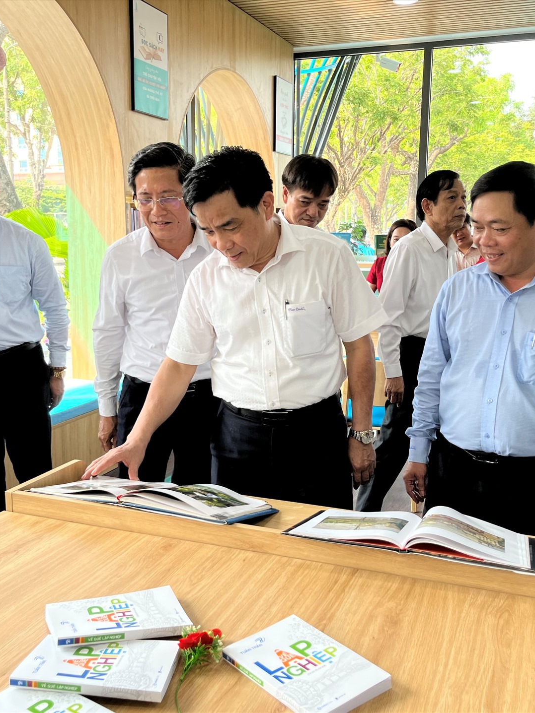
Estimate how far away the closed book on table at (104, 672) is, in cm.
109.3
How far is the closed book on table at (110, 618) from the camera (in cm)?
122.9
